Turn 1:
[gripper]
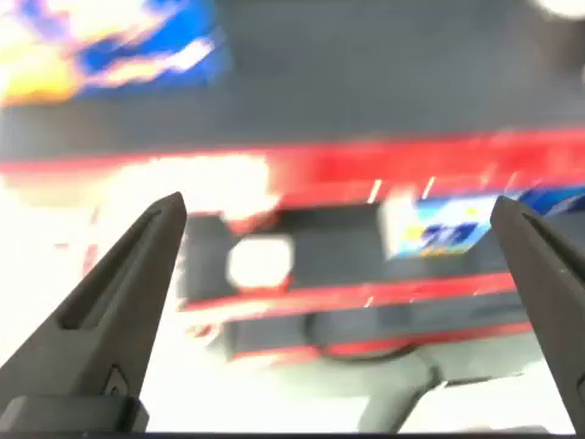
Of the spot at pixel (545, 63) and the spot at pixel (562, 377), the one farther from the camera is the spot at pixel (545, 63).
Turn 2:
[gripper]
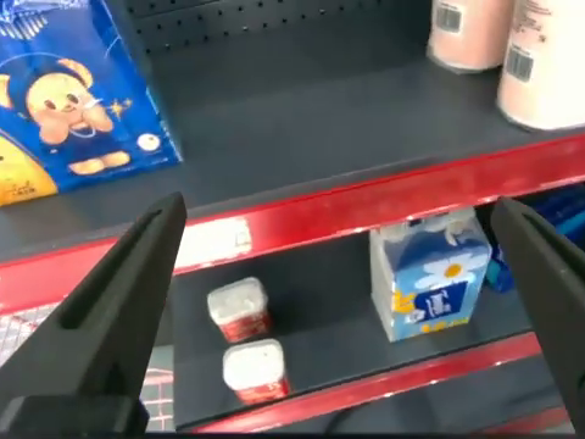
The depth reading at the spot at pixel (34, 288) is 31.0cm.
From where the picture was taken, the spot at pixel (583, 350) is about 8.4cm away.
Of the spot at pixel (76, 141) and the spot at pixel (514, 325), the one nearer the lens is the spot at pixel (76, 141).
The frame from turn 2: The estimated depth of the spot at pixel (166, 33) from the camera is 49.7cm.
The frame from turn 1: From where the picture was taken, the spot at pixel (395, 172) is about 29.7cm away.
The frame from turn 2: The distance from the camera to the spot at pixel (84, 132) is 30.5cm.
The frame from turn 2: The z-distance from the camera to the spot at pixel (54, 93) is 27.8cm.
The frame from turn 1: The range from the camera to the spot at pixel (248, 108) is 31.5cm.
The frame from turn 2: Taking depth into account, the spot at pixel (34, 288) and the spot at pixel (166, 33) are 34.1cm apart.
